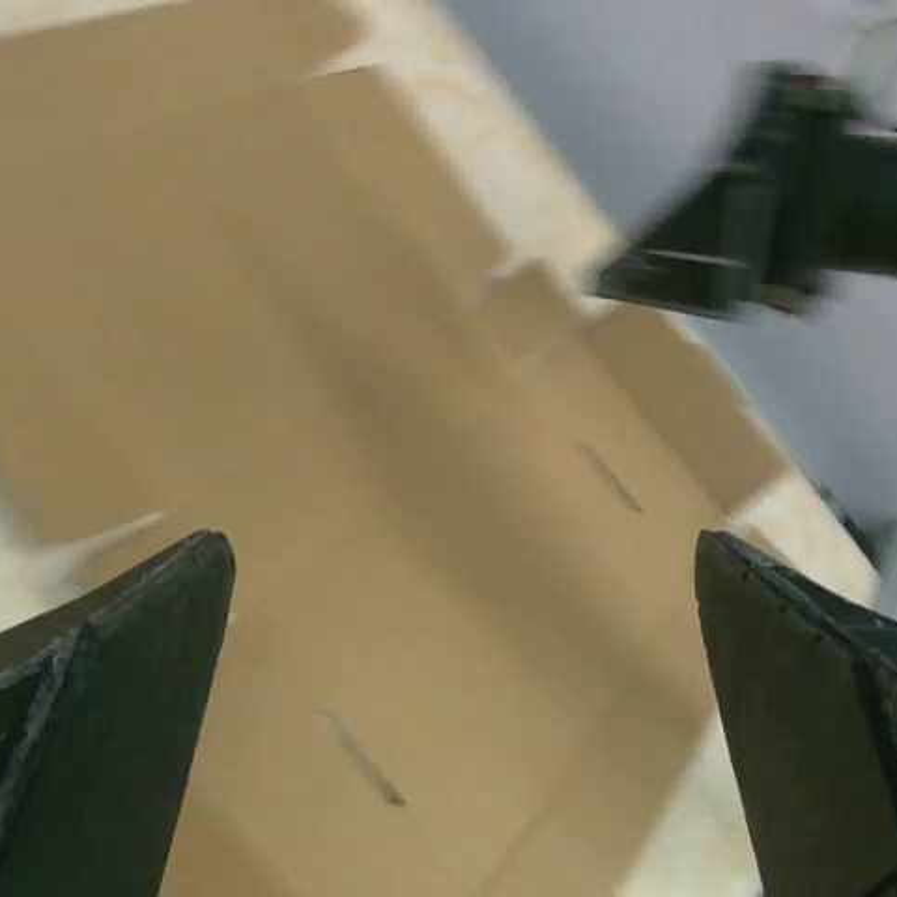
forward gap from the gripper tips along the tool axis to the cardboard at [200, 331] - 24.1 centimetres
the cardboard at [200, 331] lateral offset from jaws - 13.8 centimetres to the left
